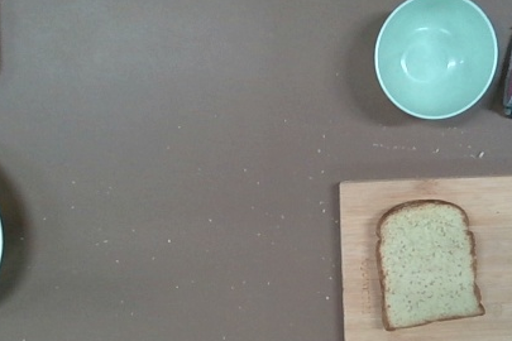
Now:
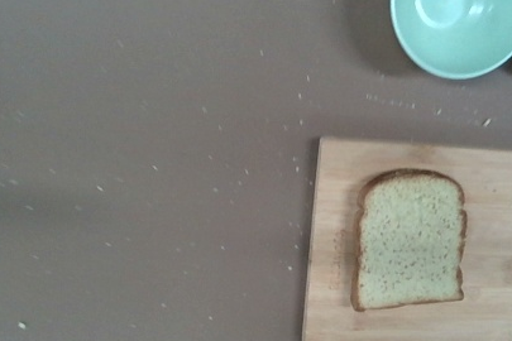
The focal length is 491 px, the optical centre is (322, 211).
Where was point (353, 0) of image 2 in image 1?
[352, 71]
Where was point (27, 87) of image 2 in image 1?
[113, 167]
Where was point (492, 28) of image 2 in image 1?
[466, 76]
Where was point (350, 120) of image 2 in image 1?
[363, 165]
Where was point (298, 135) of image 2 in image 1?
[321, 182]
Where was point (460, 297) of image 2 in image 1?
[482, 312]
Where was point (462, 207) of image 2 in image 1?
[468, 228]
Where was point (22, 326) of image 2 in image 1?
out of view
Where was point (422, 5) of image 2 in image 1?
[408, 68]
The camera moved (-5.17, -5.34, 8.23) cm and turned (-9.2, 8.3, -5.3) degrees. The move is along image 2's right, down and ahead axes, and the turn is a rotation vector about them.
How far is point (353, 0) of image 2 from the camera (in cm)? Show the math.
In image 1: (352, 71)
Lens distortion: small
With the camera's turn undone = (352, 71) rotated by (9.2, -8.3, 5.3) degrees = (298, -19)
Parallax in x = 298 - 353 = -55 px
Pixels from centre = 298 - 322 = -24 px
Depth = (focal length × move right - pixels from centre × move ahead) / parallax = (491 × (-5.17) - (-24) × 8.23) / (-55) = (-2538.47 - (-197.52)) / (-55) = -2340.95 / (-55) = 42.6 cm
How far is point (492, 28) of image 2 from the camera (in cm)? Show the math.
In image 1: (466, 76)
Lens distortion: small
With the camera's turn undone = (466, 76) rotated by (9.2, -8.3, 5.3) degrees = (413, 4)
Parallax in x = 413 - 492 = -79 px
Pixels from centre = 413 - 322 = 91 px
Depth = (focal length × move right - pixels from centre × move ahead) / parallax = (491 × (-5.17) - 91 × 8.23) / (-79) = (-2538.47 - 748.93) / (-79) = -3287.4 / (-79) = 41.6 cm
